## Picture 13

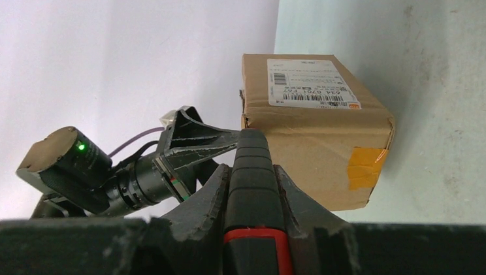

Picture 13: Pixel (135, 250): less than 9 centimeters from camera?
Yes
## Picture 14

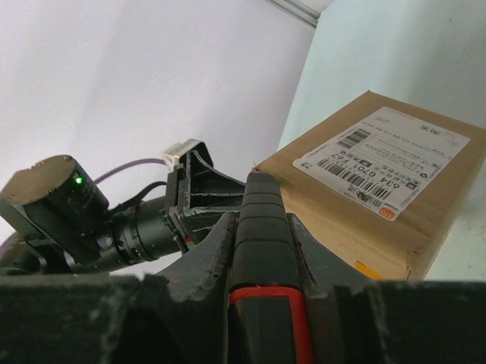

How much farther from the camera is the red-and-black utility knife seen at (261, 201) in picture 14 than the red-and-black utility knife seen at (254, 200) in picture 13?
3.8 centimeters
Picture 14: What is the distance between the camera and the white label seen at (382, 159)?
Approx. 22.2 centimeters
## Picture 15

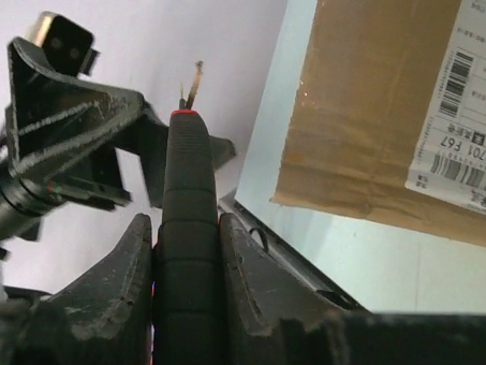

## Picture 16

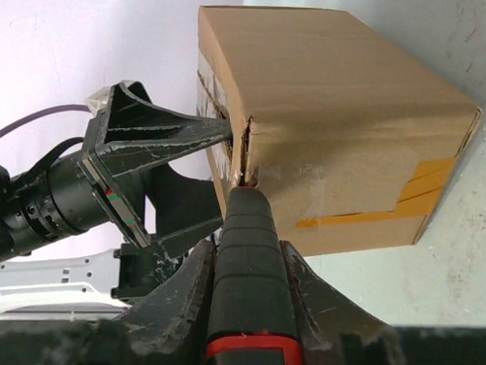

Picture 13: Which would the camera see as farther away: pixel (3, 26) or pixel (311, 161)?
Pixel (3, 26)
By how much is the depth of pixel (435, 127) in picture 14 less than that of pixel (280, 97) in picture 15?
43.4 centimeters
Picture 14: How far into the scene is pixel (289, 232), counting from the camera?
Approx. 11.3 centimeters
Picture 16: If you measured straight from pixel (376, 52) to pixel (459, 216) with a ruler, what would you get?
Approx. 10.8 centimeters
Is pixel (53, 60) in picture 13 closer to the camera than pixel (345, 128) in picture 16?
No
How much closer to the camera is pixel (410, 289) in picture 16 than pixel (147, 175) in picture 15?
9.3 centimeters
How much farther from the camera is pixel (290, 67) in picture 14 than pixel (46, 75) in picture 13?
17.9 centimeters
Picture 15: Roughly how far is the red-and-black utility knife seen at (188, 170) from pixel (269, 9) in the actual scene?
Approx. 69.3 centimeters
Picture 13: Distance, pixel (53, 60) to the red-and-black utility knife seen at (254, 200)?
Approx. 79.5 centimeters
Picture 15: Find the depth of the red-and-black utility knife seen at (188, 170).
Approx. 14.8 centimeters
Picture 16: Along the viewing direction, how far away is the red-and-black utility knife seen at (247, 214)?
Approx. 14.1 centimeters
